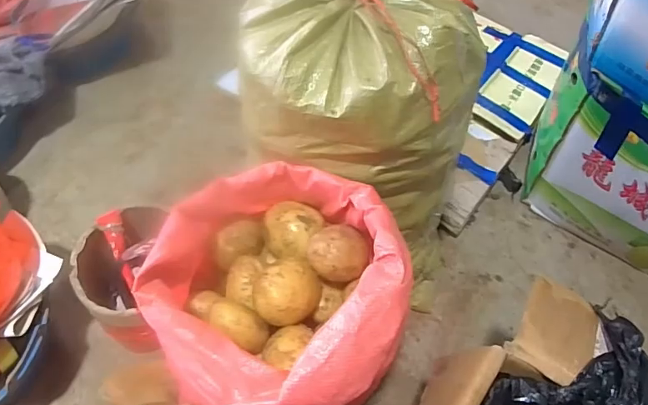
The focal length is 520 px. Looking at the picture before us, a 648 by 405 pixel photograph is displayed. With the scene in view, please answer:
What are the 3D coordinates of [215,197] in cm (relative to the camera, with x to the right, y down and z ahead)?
(-12.3, -0.6, 57.5)

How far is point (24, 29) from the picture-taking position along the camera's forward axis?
3.899 ft

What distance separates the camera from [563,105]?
1063 mm

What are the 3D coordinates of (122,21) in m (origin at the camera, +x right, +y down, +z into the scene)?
(-0.571, -0.570, 1.403)

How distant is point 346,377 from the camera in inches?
17.49

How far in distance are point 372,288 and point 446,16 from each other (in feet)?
1.025

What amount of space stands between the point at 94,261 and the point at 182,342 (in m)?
0.383

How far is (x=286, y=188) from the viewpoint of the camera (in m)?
0.610

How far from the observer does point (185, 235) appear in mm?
541

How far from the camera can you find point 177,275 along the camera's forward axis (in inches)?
21.06

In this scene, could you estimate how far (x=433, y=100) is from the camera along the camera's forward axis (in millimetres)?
538

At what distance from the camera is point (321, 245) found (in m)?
0.549

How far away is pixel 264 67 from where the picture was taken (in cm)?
54.7

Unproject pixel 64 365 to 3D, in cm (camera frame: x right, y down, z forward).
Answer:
(-44.8, 27.7, 77.8)
